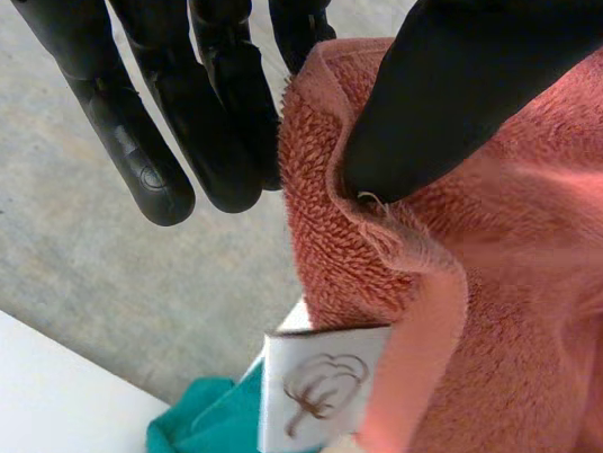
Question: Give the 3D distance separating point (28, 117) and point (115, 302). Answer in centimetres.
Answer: Straight line: 31 cm.

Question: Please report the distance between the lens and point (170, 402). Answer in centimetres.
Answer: Roughly 75 cm.

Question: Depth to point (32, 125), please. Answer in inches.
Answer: 24 in or so.

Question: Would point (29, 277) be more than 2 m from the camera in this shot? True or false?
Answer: False.

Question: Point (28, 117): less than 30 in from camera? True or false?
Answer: True.

